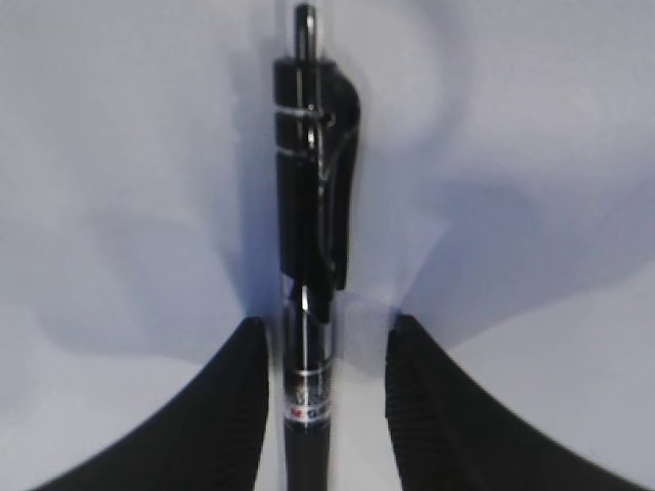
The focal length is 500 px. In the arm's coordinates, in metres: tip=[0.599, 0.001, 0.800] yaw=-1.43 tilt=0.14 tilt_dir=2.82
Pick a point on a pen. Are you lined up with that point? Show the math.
Pen: pixel (317, 117)
Spot straight below the gripper: (324, 331)
Error right in the picture ≈ -0.001 m
Error up in the picture ≈ 0.054 m
Picture right, in the arm's axes = (cos(yaw), sin(yaw)) = (cos(-1.43), sin(-1.43)) = (0.140, -0.990)
Picture up, in the arm's axes = (-sin(yaw), cos(yaw)) = (0.990, 0.140)
Move = error right × picture right + error up × picture up = -0.001 × (0.140, -0.990) + 0.054 × (0.990, 0.140) = (0.053, 0.009) m
Target = tip + move = (0.599, 0.001) + (0.053, 0.009) = (0.652, 0.010) m
Length of the move = √(0.053² + 0.009²) = 0.054 m
Lined up (within 0.02 m)? 0.054 ≥ 0.02, so no
